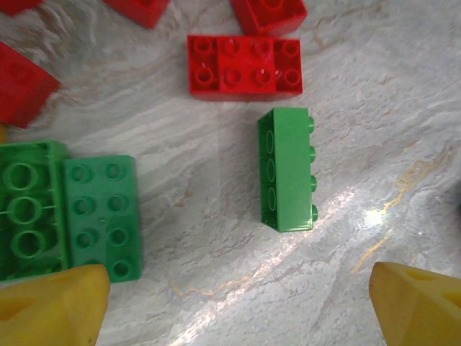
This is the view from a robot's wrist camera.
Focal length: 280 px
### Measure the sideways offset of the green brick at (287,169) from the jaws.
2.5 cm to the right, roughly.

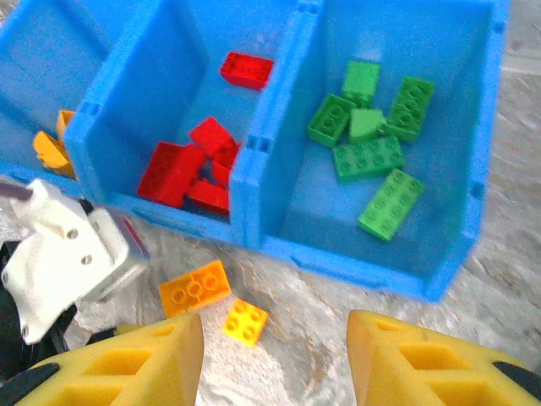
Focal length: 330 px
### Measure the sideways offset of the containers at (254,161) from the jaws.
1.3 cm to the left, roughly.

